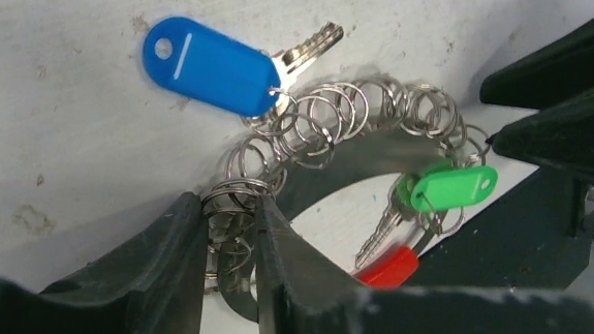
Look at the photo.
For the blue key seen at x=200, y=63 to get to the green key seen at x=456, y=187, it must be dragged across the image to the right.
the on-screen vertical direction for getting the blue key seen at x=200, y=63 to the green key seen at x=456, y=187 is down
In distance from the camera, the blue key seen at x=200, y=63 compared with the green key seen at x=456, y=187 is closer.
